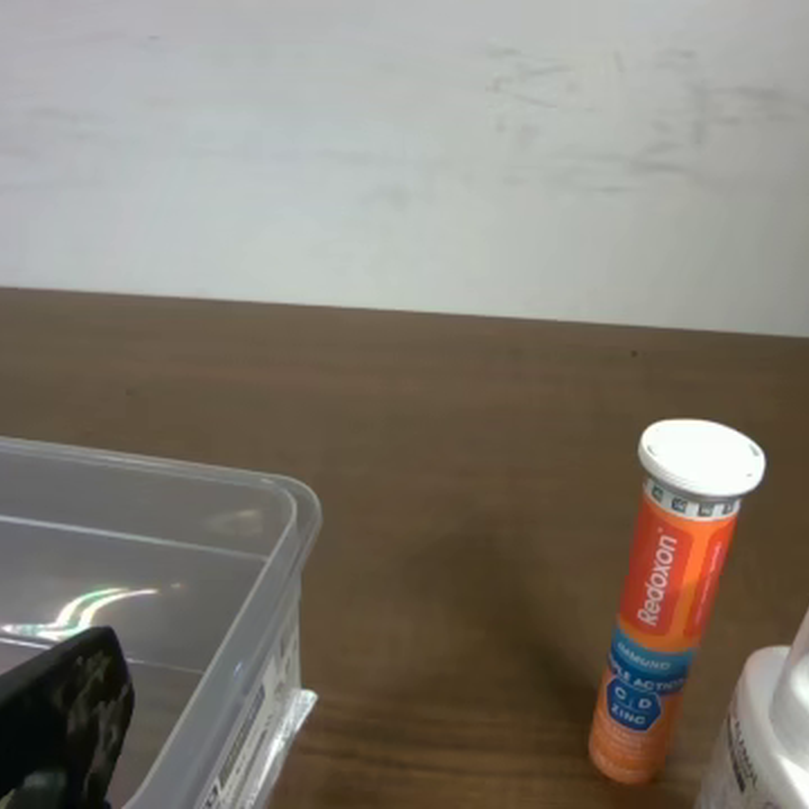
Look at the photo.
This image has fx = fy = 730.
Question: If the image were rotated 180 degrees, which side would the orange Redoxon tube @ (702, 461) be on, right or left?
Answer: Left.

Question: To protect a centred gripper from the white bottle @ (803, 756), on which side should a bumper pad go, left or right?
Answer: Right.

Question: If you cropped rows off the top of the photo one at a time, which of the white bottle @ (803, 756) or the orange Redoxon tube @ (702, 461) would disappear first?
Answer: The orange Redoxon tube.

